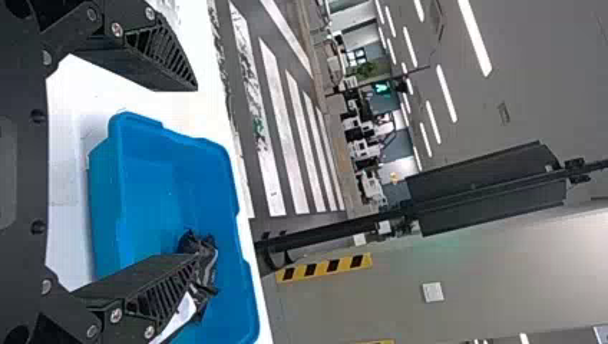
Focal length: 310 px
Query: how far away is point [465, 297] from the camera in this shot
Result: 216.7cm
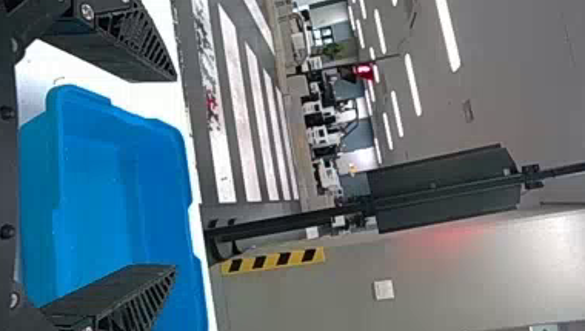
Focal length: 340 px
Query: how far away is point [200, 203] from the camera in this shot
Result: 243.9cm
